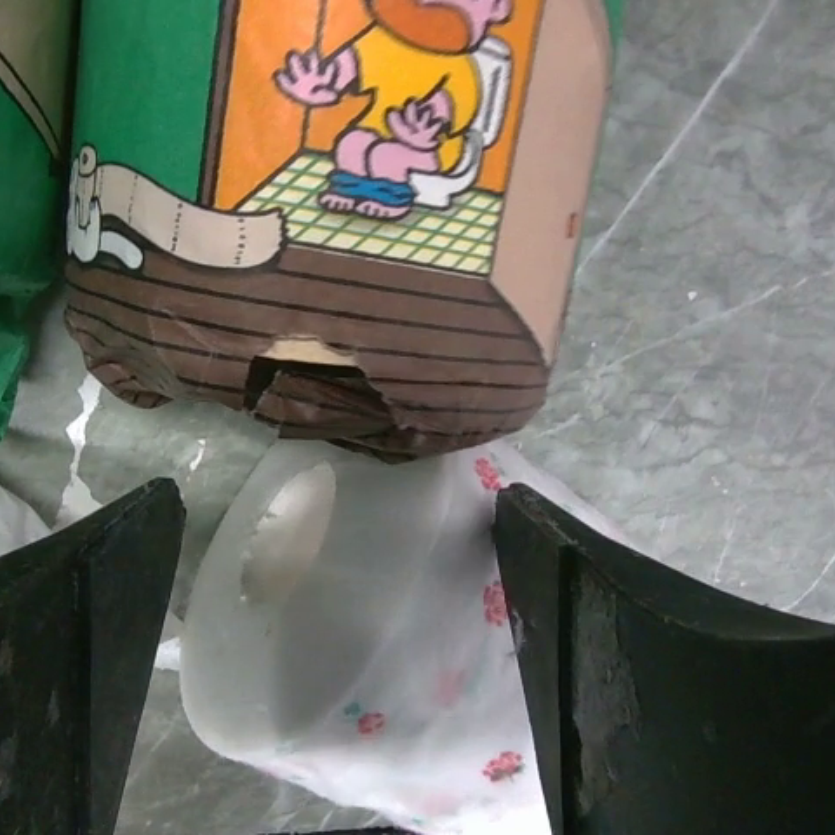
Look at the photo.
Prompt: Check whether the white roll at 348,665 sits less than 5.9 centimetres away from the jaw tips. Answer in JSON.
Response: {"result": true}

